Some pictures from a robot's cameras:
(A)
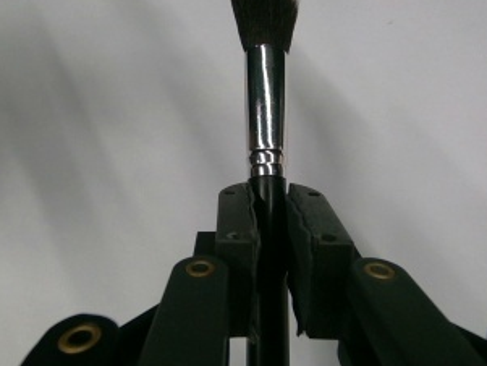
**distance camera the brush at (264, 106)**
9.6 cm.

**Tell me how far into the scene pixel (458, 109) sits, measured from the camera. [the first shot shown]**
18.7 cm.

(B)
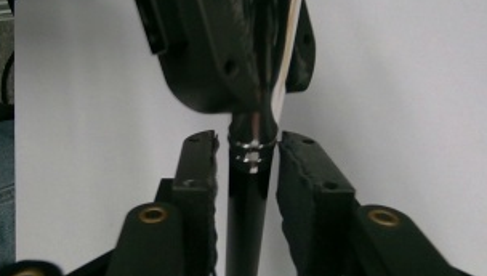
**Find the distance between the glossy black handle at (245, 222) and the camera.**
9.2 cm.

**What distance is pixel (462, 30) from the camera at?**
25.2 cm.

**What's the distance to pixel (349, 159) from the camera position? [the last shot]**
19.8 cm.

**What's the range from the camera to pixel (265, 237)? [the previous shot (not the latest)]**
9.0 cm.

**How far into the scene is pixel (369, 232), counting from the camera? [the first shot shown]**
16.4 cm.

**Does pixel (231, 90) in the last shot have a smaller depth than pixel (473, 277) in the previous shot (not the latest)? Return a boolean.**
True

